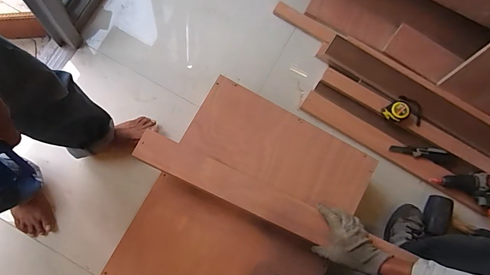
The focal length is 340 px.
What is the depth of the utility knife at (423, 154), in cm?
102.6
